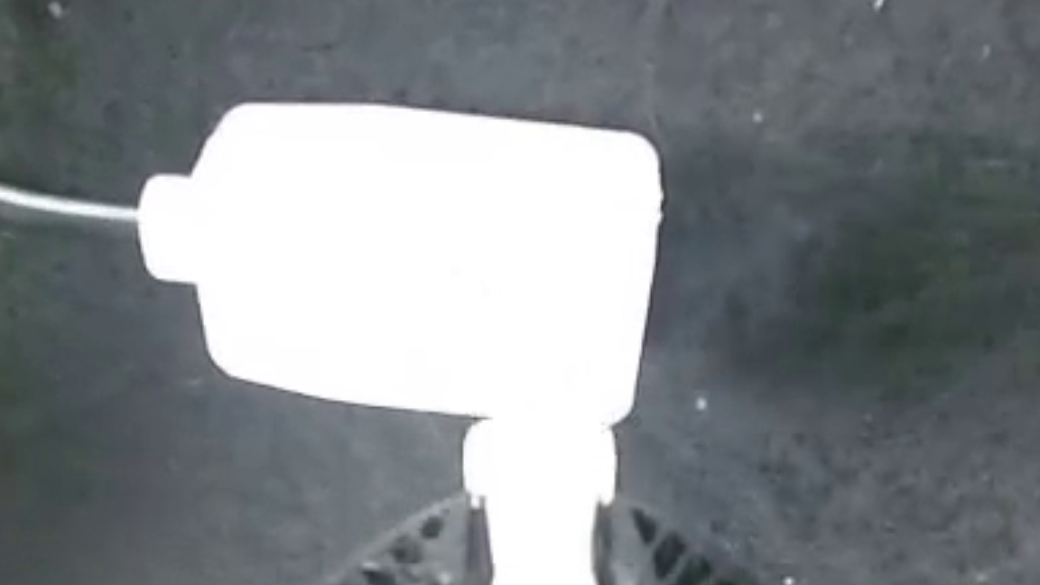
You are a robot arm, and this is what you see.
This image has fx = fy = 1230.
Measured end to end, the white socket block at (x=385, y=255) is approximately 57mm.
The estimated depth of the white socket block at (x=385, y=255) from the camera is 131mm.
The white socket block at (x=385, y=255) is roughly 33mm across.
